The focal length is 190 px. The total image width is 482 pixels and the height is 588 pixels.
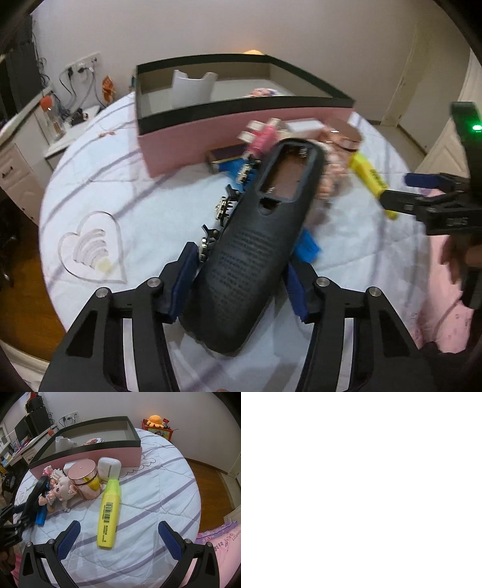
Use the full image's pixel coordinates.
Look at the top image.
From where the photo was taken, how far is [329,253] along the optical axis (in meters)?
0.127

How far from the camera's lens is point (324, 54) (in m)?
1.092

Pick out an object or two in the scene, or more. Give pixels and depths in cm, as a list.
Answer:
- pink box (211, 132): 15.2 cm
- long black plastic casing (259, 235): 9.3 cm

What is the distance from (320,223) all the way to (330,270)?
42 millimetres

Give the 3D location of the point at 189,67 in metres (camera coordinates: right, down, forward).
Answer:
(-0.087, -0.243, 0.274)

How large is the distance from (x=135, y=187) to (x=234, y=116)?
4.18 inches

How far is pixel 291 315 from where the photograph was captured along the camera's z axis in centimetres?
9.7

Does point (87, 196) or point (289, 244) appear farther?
point (87, 196)

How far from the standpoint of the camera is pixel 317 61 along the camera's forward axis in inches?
44.81

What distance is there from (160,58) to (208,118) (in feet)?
3.569

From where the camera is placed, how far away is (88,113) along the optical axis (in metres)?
0.748

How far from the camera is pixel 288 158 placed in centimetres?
11.9

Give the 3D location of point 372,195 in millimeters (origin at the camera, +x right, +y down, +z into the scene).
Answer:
(154, -4, 170)

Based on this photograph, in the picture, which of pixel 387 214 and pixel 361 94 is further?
pixel 361 94

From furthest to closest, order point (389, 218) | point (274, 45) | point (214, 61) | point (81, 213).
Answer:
point (274, 45)
point (214, 61)
point (389, 218)
point (81, 213)

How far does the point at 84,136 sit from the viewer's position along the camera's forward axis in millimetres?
188

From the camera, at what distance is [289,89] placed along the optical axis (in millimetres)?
315

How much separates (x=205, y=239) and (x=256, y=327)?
6.4 centimetres
